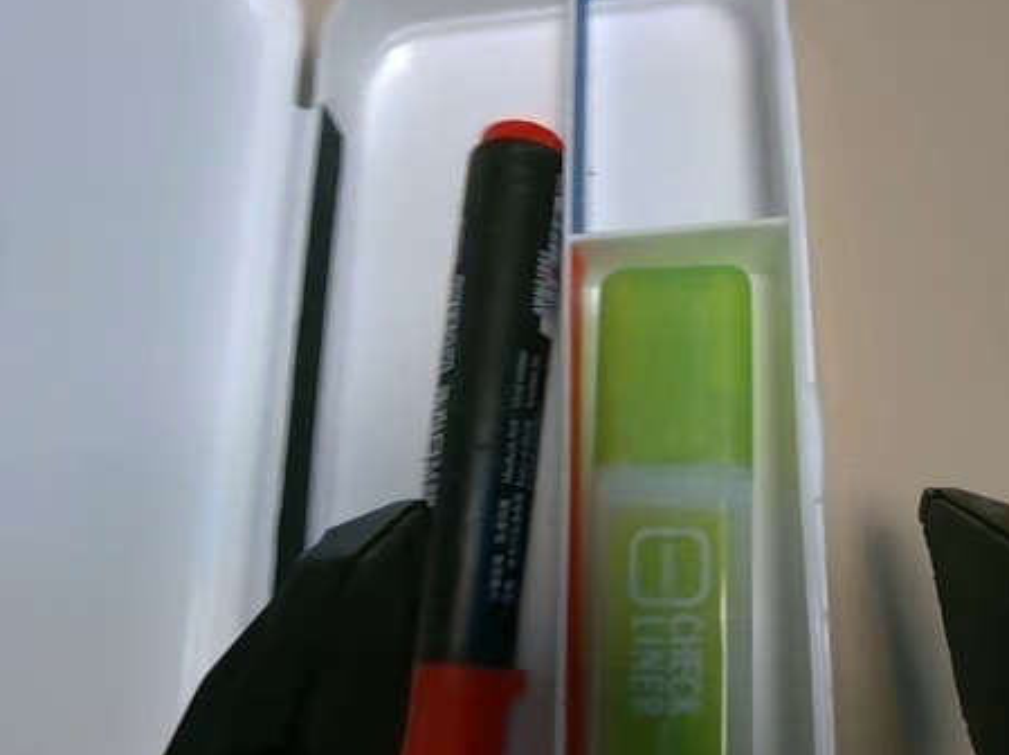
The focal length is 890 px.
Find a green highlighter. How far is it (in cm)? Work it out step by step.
Location: (670, 637)
Edges: (589, 574), (751, 574)
Apparent size = 751 − 589 = 162 px
Physical size ≈ 2.5 cm
Distance = focal length × physical size ÷ apparent size = 890 × 2.5 ÷ 162 = 13.7 cm
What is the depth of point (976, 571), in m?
0.107
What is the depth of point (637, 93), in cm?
16.7
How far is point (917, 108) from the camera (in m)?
0.161
